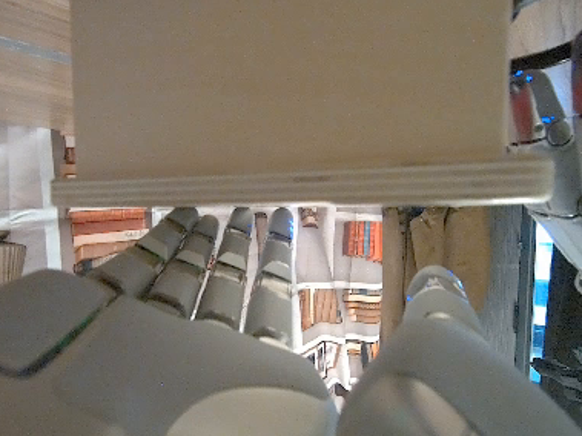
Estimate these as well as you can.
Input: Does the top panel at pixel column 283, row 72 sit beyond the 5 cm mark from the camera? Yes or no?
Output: yes
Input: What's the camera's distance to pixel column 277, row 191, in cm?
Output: about 8.8 cm
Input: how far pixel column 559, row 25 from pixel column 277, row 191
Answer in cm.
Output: about 21.1 cm
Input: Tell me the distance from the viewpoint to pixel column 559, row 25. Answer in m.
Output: about 0.211 m
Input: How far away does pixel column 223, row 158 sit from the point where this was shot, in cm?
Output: about 9.5 cm
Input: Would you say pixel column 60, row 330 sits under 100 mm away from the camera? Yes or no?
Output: yes
